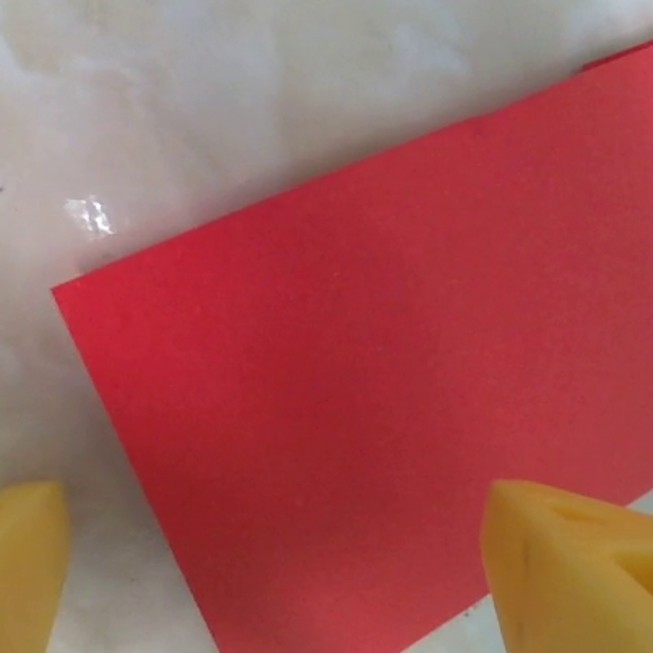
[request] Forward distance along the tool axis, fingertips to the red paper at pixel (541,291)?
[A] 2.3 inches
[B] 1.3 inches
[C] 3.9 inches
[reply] [B] 1.3 inches
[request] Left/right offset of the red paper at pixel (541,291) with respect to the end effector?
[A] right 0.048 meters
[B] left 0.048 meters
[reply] [A] right 0.048 meters
